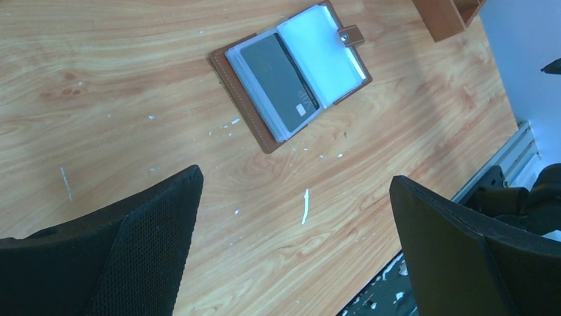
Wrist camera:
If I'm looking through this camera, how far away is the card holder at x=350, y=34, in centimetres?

35.0 centimetres

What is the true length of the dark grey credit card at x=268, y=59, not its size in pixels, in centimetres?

8.5 centimetres

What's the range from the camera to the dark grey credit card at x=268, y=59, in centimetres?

30.0 centimetres

